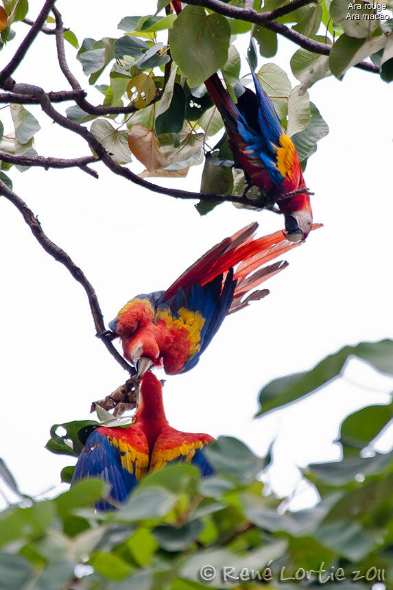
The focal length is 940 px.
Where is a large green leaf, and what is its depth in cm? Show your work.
Position in the image: (199, 43)
Endpoints: (197, 85), (199, 7)
Size in pixels = sqrt((199 - 197)**2 + (85 - 7)**2) = 78 px
True size ~ 16.0 cm
Depth = focal length * true size / size in pixels = 940 * 16.0 / 78 = 192.8 cm
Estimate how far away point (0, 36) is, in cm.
217.6
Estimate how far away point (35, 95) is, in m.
2.117
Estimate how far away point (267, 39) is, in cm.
211.4
